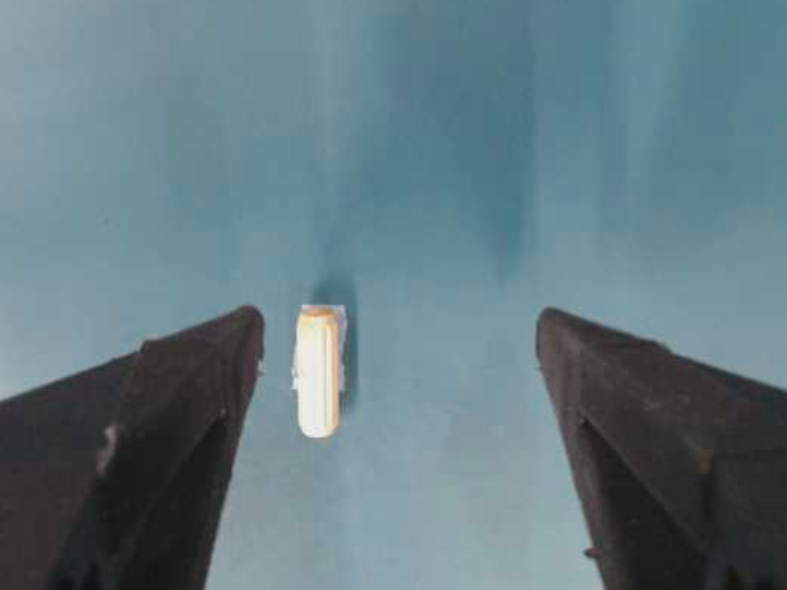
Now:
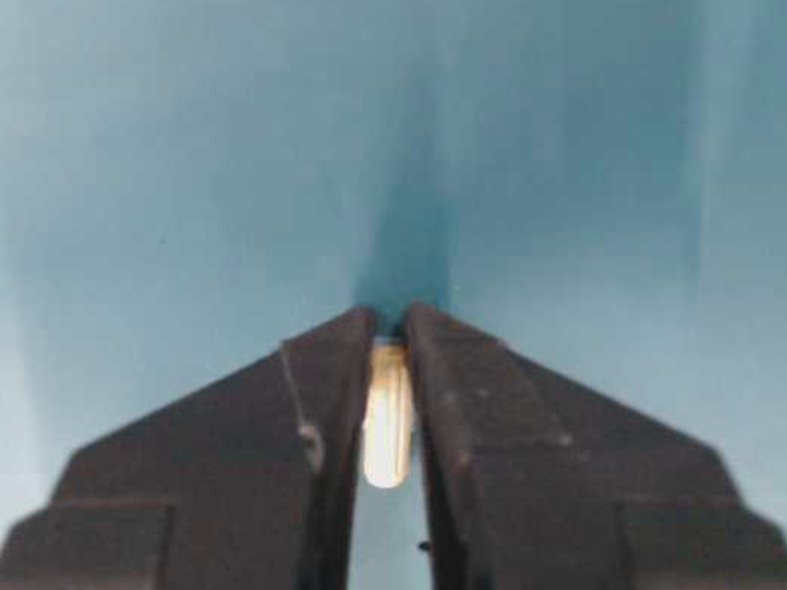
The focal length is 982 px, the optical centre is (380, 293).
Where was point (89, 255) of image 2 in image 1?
[56, 245]
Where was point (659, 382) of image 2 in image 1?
hidden
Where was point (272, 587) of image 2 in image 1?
on the gripper
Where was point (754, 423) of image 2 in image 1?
hidden
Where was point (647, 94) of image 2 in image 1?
[550, 91]
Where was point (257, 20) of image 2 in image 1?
[200, 31]
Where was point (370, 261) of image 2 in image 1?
[308, 246]
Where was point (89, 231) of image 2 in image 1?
[55, 223]
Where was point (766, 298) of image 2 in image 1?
[665, 273]
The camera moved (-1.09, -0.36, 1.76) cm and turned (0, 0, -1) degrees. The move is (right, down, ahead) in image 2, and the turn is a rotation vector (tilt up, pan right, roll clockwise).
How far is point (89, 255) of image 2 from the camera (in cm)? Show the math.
Match in image 1: (56, 245)
Lens distortion: small
With the camera's turn undone = (56, 245) rotated by (0, 0, 1) degrees = (57, 239)
Shift in x = 57 - 89 = -32 px
Pixels from centre = 57 - 380 = -323 px
Depth = (focal length × move right - pixels from centre × move ahead) / shift = (982 × (-1.09) - (-323) × 1.76) / (-32) = (-1070.38 - (-568.48)) / (-32) = -501.9 / (-32) = 15.7 cm
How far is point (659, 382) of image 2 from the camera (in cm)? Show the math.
Match in image 1: hidden, so can't triangulate
Estimated depth ≈ 16.1 cm
